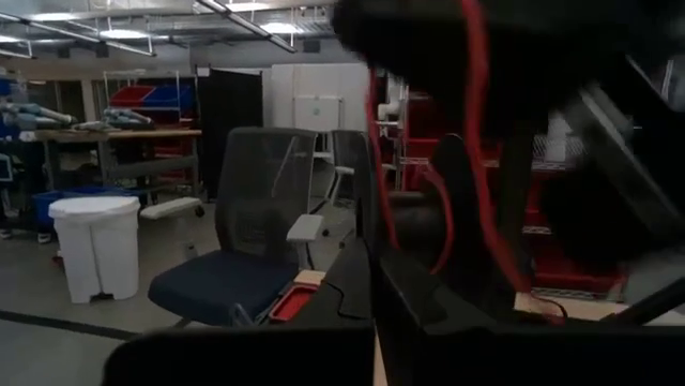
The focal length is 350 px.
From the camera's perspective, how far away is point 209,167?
3.760 meters

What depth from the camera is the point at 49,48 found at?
185.31 inches

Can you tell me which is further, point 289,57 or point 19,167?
point 289,57

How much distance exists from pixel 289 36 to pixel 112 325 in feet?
14.158

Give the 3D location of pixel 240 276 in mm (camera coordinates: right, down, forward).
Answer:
(-403, 308, 1336)

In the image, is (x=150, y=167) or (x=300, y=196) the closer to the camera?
(x=300, y=196)

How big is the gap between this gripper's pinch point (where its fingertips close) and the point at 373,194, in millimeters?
20

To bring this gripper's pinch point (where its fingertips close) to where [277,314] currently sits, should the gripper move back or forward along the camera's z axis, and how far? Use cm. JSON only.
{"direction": "forward", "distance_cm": 43.1}

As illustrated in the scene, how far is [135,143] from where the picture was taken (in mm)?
3442

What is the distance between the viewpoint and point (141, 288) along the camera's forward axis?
7.381ft

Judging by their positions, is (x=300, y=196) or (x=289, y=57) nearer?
(x=300, y=196)

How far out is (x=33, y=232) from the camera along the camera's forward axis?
2.962m

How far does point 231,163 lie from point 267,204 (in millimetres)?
244

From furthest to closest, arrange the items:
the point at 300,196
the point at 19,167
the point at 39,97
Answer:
the point at 39,97 → the point at 19,167 → the point at 300,196

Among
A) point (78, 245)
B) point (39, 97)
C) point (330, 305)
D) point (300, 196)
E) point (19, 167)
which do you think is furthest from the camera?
point (39, 97)

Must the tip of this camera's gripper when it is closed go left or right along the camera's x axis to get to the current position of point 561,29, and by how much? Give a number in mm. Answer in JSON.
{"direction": "right", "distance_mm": 58}

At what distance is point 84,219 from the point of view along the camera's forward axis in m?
1.926

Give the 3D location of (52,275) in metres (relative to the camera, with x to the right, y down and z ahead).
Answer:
(-2.033, 0.550, 2.389)

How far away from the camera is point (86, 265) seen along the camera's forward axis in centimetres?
203.5

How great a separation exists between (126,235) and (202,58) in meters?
3.769

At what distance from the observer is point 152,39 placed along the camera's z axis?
493.0cm

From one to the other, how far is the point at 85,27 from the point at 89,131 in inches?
115.08

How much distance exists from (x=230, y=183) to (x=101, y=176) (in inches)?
77.64

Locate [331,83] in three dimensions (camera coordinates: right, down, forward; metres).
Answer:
(-0.181, -1.517, 4.661)

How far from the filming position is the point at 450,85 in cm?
11.7

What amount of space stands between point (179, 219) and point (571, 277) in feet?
6.361

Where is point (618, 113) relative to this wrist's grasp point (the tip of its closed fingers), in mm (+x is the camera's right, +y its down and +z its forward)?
(87, -48, 12)
